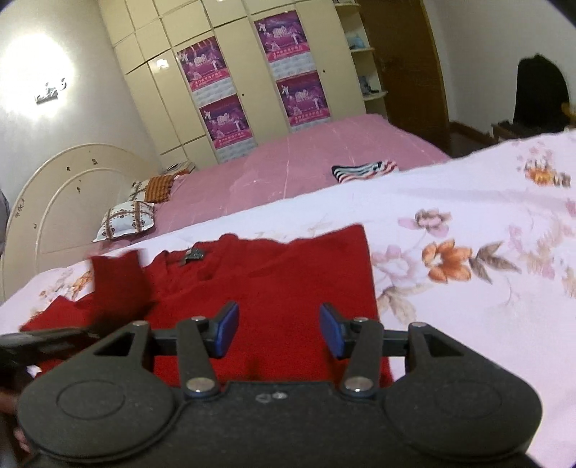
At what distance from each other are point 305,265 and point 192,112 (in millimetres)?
2506

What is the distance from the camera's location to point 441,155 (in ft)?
2.77

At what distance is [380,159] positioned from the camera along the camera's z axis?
986 mm

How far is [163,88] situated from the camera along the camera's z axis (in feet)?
6.64

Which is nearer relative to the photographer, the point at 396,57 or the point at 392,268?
the point at 392,268

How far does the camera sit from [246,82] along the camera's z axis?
2063 millimetres

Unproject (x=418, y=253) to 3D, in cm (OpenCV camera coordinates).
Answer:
(12.9, 0.5, 22.8)

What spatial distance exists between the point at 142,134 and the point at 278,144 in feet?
4.90

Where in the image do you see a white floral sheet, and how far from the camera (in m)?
(468, 223), 0.229 m

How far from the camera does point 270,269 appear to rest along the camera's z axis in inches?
9.82

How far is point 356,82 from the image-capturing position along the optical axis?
2.06m

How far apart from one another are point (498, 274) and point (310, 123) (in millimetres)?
2447

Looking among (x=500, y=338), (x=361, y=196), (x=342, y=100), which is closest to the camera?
(x=500, y=338)

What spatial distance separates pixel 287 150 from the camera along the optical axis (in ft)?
4.81

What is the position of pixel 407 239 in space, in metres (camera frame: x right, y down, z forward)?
(0.126, -0.008, 0.247)

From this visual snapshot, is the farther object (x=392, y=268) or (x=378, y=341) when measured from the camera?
(x=392, y=268)

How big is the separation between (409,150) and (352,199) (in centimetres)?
84.4

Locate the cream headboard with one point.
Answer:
(61, 202)

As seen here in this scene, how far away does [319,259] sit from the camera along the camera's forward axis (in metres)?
0.24

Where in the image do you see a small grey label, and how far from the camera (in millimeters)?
[193, 256], 342 millimeters

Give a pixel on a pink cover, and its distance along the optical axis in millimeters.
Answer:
(306, 151), 1331 millimeters
